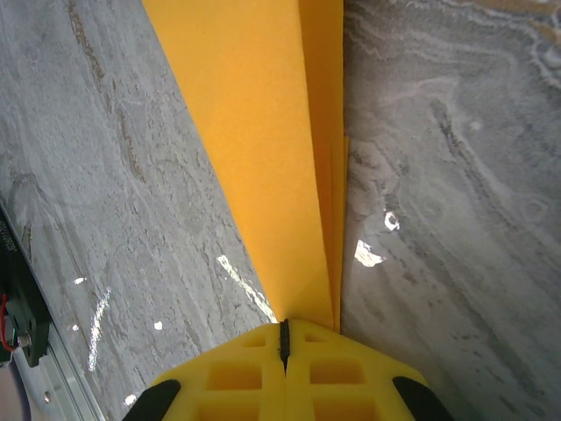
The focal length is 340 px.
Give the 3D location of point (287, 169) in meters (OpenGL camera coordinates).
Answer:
(0.001, 0.010, -0.080)

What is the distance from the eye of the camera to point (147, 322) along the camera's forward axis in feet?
0.506

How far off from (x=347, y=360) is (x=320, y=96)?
0.183 ft

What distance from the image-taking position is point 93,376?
0.214m

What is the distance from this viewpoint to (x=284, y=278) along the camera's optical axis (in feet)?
0.295

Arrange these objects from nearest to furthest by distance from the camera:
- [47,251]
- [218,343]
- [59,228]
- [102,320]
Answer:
[218,343] → [102,320] → [59,228] → [47,251]

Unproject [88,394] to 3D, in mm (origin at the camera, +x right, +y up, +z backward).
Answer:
(-128, -121, -224)

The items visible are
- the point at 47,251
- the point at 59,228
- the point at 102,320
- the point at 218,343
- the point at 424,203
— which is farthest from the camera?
the point at 47,251

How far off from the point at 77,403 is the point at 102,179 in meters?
0.185

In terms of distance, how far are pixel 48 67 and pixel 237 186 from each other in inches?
6.87

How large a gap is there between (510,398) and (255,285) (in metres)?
0.066

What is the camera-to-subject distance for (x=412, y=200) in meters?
0.070

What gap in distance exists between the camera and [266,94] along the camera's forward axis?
7.8 cm

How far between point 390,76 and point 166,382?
0.074 metres

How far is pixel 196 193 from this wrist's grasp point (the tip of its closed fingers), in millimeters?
56

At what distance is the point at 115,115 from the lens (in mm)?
149

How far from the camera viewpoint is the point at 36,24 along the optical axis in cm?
19.7

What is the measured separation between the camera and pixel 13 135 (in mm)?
262

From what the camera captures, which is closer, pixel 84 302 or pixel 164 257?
pixel 164 257

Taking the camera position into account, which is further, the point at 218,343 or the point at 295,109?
the point at 218,343

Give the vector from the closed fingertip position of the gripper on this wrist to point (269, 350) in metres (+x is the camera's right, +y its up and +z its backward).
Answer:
(-0.004, 0.005, 0.019)

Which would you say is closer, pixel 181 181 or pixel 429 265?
pixel 429 265

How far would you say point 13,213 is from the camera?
0.296 m

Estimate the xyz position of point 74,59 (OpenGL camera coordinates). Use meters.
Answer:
(-0.103, 0.076, -0.169)

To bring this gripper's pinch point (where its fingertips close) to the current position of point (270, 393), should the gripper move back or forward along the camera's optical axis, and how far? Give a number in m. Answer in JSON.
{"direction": "back", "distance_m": 0.034}

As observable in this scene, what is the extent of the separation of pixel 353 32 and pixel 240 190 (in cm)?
4.7

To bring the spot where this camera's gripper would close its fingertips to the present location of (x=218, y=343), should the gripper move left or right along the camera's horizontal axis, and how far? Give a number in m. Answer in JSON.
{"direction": "left", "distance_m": 0.023}
